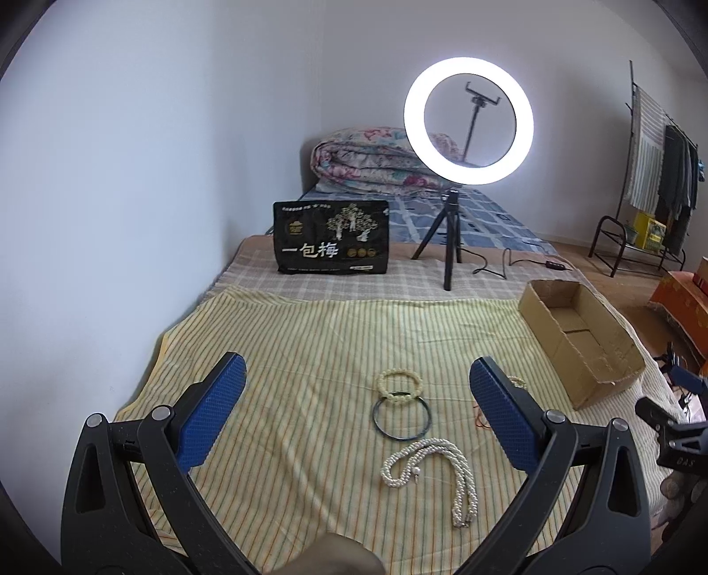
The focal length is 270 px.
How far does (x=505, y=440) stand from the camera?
0.069m

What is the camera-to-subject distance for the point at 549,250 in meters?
0.781

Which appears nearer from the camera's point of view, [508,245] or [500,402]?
[500,402]

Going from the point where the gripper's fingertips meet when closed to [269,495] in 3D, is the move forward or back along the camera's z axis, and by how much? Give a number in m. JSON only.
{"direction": "forward", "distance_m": 0.063}

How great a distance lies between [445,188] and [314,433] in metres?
1.216

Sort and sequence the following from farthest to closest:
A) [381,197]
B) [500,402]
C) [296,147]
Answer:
[381,197] > [296,147] > [500,402]

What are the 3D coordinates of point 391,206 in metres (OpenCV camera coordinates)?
(0.144, -0.290, 1.050)

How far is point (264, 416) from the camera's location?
0.275 m

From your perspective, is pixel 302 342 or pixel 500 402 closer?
pixel 500 402

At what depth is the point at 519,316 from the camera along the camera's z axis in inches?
17.44

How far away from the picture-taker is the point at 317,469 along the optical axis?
225mm

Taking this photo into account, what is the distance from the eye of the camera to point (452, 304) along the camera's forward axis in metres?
0.474

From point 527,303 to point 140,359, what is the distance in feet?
2.101

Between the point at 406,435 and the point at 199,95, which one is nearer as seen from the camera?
the point at 406,435

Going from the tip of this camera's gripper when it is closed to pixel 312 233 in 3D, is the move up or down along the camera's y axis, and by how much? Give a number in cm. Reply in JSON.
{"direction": "up", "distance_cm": 12.5}

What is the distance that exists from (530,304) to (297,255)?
17.87 inches

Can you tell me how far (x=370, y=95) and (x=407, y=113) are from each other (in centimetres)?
128.6

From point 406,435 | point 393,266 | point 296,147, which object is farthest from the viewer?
point 296,147

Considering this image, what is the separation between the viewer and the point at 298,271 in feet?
1.824

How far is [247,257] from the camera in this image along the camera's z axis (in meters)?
0.603

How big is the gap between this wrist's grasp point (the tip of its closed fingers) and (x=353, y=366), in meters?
0.234

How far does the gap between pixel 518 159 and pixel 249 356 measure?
1.923 ft

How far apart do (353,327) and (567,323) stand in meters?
0.417

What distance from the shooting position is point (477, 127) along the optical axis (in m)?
1.434

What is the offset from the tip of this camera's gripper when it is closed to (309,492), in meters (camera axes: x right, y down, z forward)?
(-0.044, 0.171, 0.072)

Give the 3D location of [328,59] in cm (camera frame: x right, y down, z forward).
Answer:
(-16.6, -136.1, 127.3)

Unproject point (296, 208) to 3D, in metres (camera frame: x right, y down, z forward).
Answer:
(-0.116, -0.139, 0.518)
